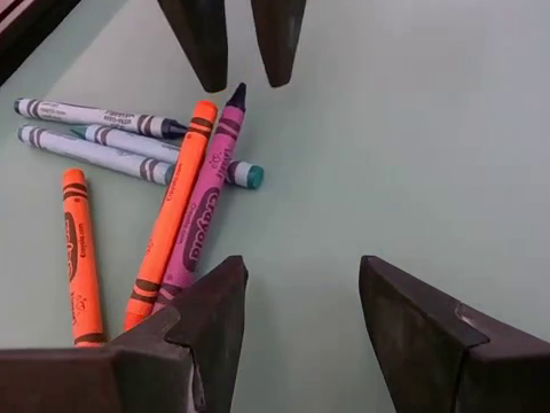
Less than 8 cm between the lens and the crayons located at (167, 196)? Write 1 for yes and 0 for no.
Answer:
0
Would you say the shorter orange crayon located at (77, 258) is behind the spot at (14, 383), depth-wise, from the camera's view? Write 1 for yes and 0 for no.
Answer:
1
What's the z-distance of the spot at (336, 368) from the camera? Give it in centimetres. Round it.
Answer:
I'd say 11 cm.
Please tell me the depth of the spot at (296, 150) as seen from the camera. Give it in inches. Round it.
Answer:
It's roughly 6 in from the lens.
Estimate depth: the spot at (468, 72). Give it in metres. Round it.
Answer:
Somewhere near 0.16 m.
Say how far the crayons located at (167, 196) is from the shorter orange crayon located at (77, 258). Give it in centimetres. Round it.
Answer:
About 4 cm, straight-line.
